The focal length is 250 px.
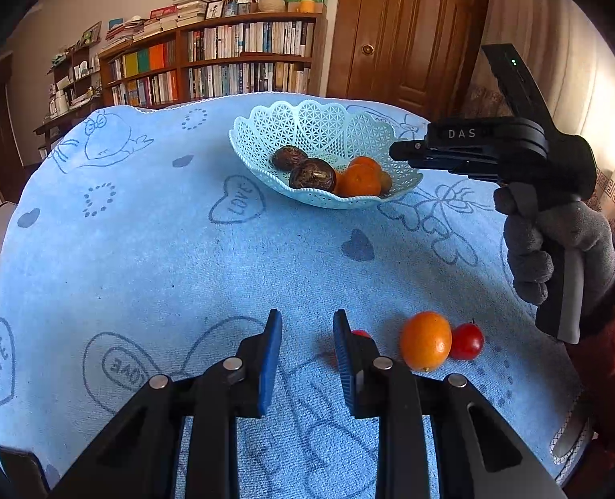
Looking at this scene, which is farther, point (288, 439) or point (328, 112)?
point (328, 112)

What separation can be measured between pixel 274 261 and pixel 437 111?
154.6cm

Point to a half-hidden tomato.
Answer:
(360, 334)

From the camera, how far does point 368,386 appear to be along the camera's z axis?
69 millimetres

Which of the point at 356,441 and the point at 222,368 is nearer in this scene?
the point at 222,368

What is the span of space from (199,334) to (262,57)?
1.384 meters

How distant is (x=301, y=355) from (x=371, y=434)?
0.068 meters

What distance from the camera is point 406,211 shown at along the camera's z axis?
26.4 centimetres

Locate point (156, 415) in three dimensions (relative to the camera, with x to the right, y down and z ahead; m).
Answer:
(-0.043, 0.047, 0.048)

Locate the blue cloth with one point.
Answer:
(148, 253)

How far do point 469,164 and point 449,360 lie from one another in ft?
0.576

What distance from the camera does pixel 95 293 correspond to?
0.485 ft

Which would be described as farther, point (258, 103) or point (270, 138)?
point (258, 103)

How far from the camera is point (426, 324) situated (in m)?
0.140

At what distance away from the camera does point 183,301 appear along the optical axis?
161 mm

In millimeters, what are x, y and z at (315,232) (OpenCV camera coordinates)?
(7, -16, 224)

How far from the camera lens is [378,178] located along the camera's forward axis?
22.2 centimetres

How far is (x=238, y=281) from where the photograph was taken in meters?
0.179

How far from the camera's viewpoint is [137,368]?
0.394ft
